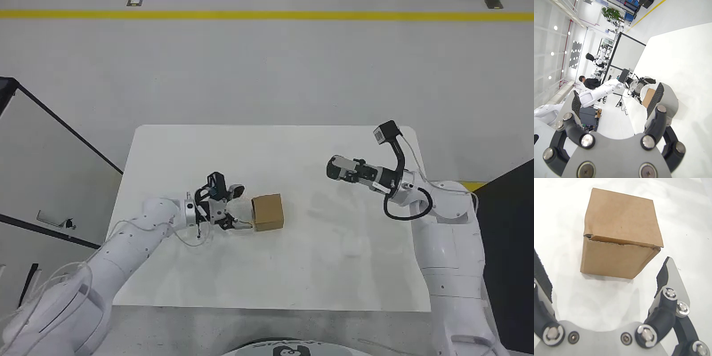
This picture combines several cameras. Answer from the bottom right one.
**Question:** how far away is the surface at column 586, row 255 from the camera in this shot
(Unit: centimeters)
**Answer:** Approximately 13.6 centimeters

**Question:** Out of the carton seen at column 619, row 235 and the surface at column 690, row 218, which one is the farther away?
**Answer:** The surface at column 690, row 218

